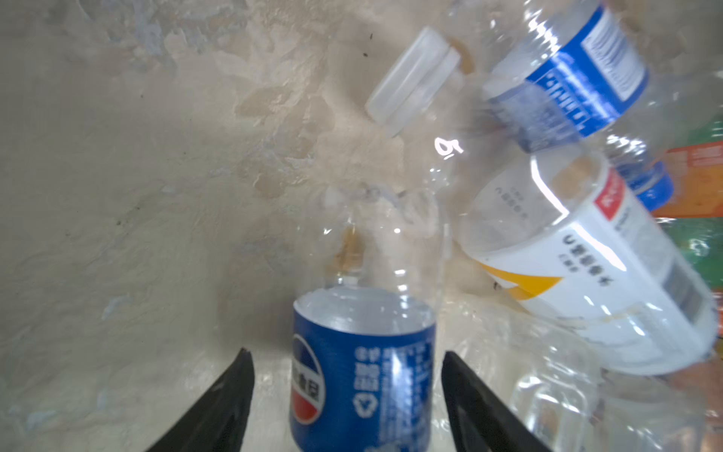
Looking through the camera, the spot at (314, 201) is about 0.133 metres away.
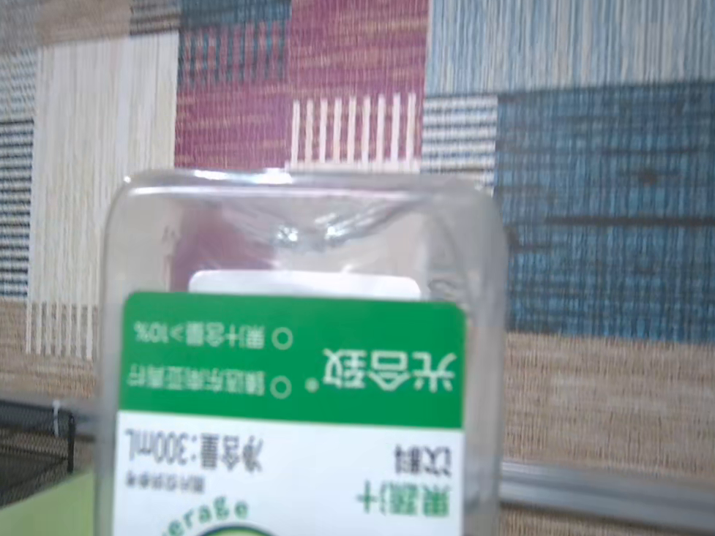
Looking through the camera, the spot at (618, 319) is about 0.486 metres away.
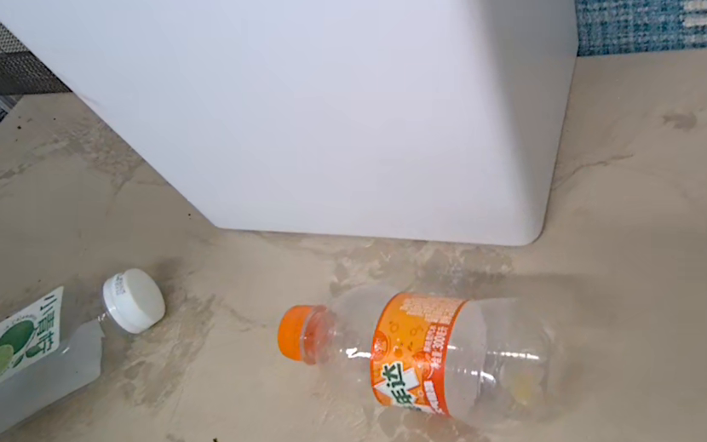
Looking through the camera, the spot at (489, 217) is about 0.338 metres away.
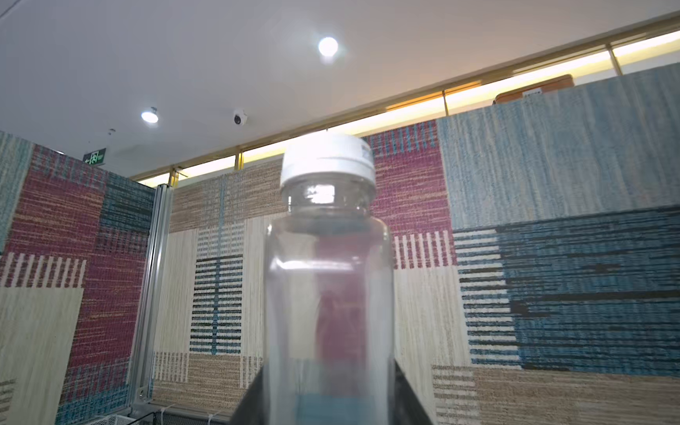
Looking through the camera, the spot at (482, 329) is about 0.455 metres away.
